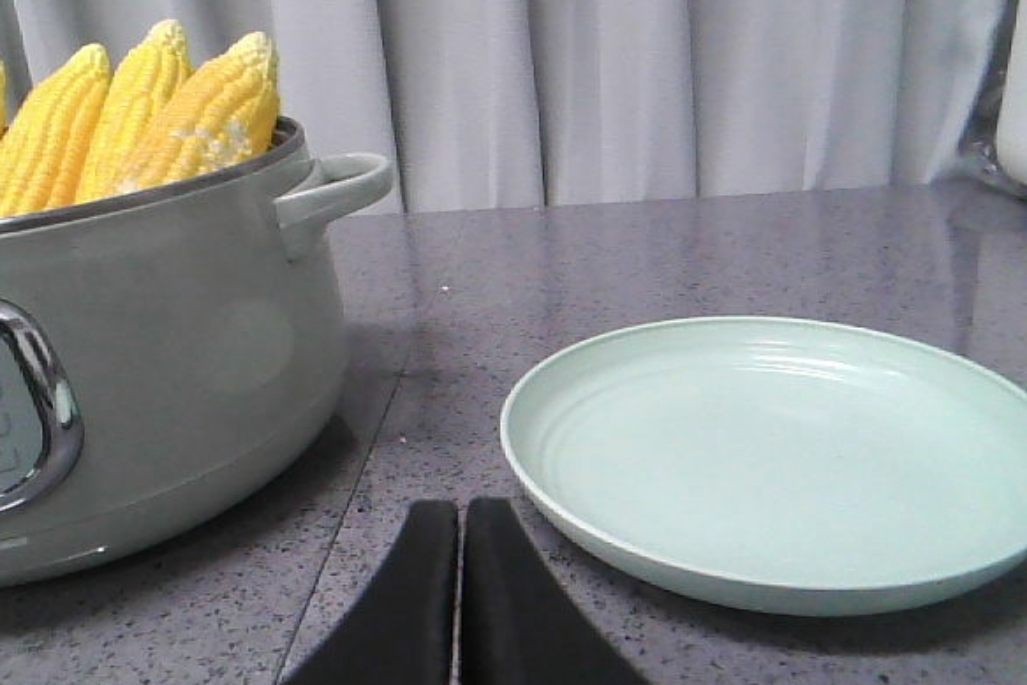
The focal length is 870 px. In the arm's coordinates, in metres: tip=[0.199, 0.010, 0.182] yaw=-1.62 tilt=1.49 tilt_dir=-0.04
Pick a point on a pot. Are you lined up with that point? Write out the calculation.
Pot: pixel (131, 393)
Going straight down, the gripper lands: below the image
Gap right in the image ~ -0.108 m
Gap up in the image ~ 0.152 m
Image right, in the arm's axes = (cos(yaw), sin(yaw)) = (cos(-1.62), sin(-1.62)) = (-0.049, -0.999)
Image up, in the arm's axes = (-sin(yaw), cos(yaw)) = (0.999, -0.049)
Move = gap right * image right + gap up * image up = -0.108 * (-0.049, -0.999) + 0.152 * (0.999, -0.049) = (0.157, 0.100) m
New position = tip + move = (0.199, 0.010) + (0.157, 0.100) = (0.356, 0.110) m
Distance to move = sqrt(0.157**2 + 0.100**2) = 0.186 m
Lined up (within 0.02 m)? 0.186 >= 0.02, so no
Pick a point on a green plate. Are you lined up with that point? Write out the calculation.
Green plate: pixel (772, 453)
Going straight down, the gripper lands: below the image
Gap right in the image ~ 0.118 m
Gap up in the image ~ 0.197 m
Image right, in the arm's axes = (cos(yaw), sin(yaw)) = (cos(-1.62), sin(-1.62)) = (-0.049, -0.999)
Image up, in the arm's axes = (-sin(yaw), cos(yaw)) = (0.999, -0.049)
Move = gap right * image right + gap up * image up = 0.118 * (-0.049, -0.999) + 0.197 * (0.999, -0.049) = (0.191, -0.128) m
New position = tip + move = (0.199, 0.010) + (0.191, -0.128) = (0.390, -0.118) m
Distance to move = sqrt(0.191**2 + (-0.128)**2) = 0.230 m
Lined up (within 0.02 m)? 0.230 >= 0.02, so no
